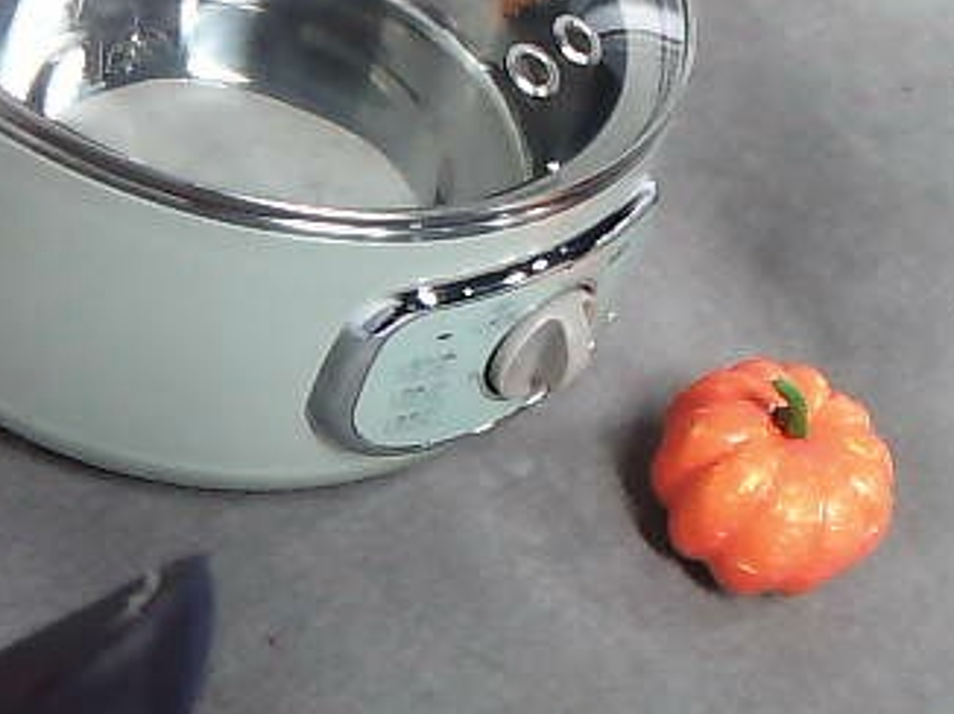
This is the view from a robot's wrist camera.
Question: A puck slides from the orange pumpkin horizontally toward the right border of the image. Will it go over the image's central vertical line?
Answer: no

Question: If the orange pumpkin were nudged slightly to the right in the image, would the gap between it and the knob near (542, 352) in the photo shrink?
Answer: no

